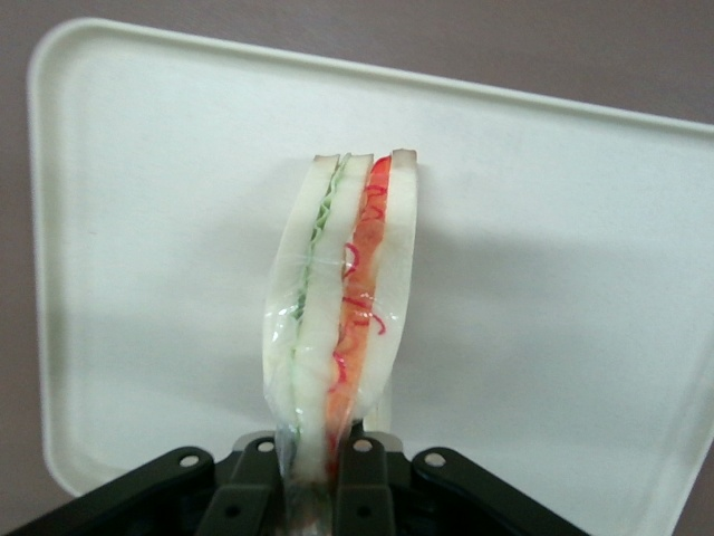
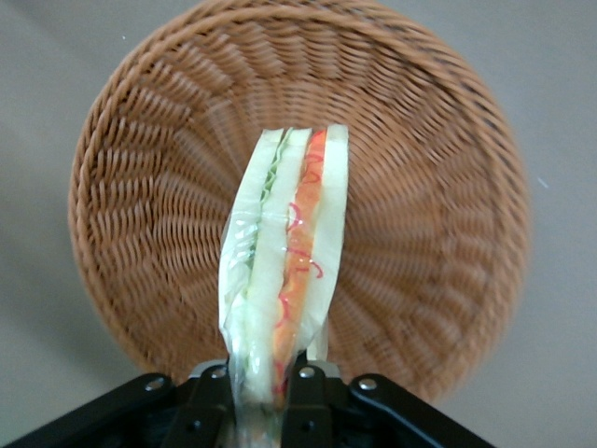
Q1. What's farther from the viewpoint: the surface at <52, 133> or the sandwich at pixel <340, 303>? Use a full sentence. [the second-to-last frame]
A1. Between the sandwich at pixel <340, 303> and the surface at <52, 133>, the one that lies farther from the camera is the surface at <52, 133>.

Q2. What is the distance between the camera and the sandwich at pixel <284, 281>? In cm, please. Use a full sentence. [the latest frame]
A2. In camera coordinates, the sandwich at pixel <284, 281> has a depth of 13.5 centimeters.

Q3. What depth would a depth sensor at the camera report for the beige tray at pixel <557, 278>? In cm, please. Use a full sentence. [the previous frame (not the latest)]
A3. The beige tray at pixel <557, 278> has a depth from the camera of 22.9 centimeters.

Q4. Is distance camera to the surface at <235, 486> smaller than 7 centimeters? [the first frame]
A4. no

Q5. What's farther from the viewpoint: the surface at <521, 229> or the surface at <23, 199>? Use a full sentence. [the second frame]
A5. Of the two, the surface at <521, 229> and the surface at <23, 199>, the farther is the surface at <23, 199>.

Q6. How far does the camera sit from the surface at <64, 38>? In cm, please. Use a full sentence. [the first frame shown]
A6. Judging by eye, the surface at <64, 38> is 20.4 centimeters from the camera.

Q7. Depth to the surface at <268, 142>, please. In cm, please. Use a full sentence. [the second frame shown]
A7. The distance from the camera to the surface at <268, 142> is 16.6 centimeters.

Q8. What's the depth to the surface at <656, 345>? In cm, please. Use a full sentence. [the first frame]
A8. The estimated depth of the surface at <656, 345> from the camera is 23.8 centimeters.

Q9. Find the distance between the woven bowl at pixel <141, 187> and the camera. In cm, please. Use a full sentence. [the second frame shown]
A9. The woven bowl at pixel <141, 187> appears at a camera distance of 27.4 centimeters.

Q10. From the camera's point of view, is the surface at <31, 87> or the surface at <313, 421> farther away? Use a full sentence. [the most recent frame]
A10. For the surface at <313, 421> versus the surface at <31, 87>, the deeper object is the surface at <31, 87>.

